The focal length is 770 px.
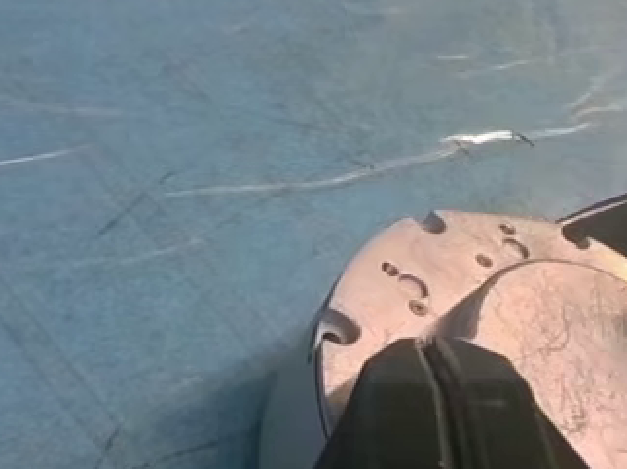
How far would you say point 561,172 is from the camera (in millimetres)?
274

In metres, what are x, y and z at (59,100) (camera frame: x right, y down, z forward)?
(-0.057, -0.030, 0.177)

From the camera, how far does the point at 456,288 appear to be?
12.9cm

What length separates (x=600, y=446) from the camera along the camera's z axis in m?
0.108

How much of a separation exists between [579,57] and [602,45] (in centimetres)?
4.1

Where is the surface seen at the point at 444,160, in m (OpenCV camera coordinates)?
(0.041, -0.022, 0.239)

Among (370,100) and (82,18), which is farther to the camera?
(370,100)

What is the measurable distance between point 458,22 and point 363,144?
13.1cm

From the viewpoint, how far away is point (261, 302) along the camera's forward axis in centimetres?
15.9

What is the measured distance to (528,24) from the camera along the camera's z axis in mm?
369

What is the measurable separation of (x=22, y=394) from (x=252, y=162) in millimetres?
89

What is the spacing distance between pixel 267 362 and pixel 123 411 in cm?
3.1

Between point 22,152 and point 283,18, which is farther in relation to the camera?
point 283,18

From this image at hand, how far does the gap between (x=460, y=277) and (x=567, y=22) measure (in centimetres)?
30.8

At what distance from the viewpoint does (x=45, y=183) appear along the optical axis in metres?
0.157

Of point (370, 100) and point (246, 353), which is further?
point (370, 100)

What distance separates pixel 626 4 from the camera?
1.576 feet

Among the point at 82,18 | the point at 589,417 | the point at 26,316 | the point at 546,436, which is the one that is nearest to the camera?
the point at 546,436

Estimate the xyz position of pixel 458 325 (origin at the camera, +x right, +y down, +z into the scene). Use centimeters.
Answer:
(2.3, 1.5, 12.1)

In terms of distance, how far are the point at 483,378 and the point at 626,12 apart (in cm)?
44.8

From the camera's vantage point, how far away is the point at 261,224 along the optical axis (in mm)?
177

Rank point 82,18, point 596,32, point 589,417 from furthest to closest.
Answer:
point 596,32 > point 82,18 > point 589,417

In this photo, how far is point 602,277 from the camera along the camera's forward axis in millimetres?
135
